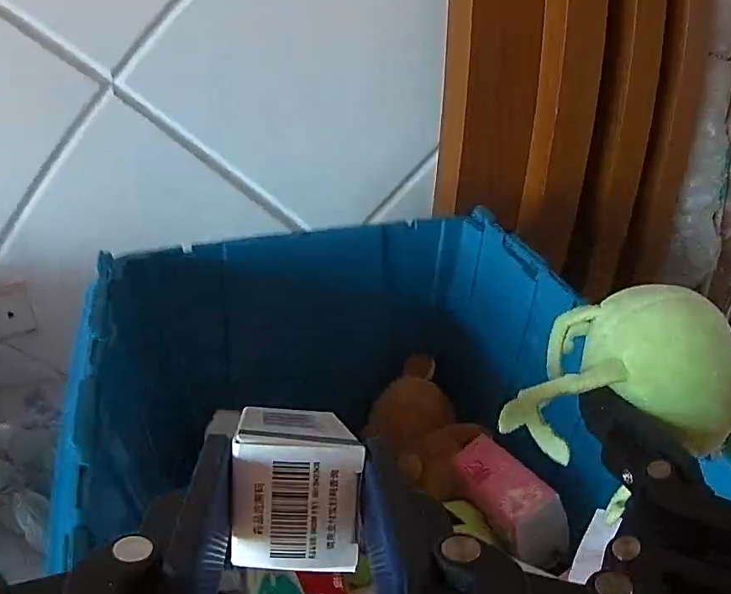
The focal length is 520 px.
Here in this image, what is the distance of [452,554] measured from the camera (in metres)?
0.07

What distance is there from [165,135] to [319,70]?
163 mm

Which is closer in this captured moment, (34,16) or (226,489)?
(226,489)

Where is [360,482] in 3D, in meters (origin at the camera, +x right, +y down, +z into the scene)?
(0.000, 0.042, 0.111)

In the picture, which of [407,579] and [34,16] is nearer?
[407,579]

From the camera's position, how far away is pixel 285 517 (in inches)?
4.30

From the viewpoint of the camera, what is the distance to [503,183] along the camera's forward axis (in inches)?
16.55

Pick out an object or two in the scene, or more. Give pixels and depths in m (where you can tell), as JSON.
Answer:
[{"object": "pack", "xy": [512, 497]}, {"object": "wall", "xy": [42, 4], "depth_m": 0.354}, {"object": "crate", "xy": [293, 306]}, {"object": "box", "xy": [297, 491], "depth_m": 0.109}]

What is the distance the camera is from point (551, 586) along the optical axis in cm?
7.2

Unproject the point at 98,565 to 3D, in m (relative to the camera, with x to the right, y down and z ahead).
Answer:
(-0.040, 0.042, 0.064)

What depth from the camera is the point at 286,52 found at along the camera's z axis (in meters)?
0.45

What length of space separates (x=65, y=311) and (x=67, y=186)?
0.16 m

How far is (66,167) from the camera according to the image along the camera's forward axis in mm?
449

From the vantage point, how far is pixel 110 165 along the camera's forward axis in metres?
0.46

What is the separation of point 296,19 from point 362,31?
0.06 metres

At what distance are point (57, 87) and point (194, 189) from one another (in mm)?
179

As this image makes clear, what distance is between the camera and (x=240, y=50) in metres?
0.44
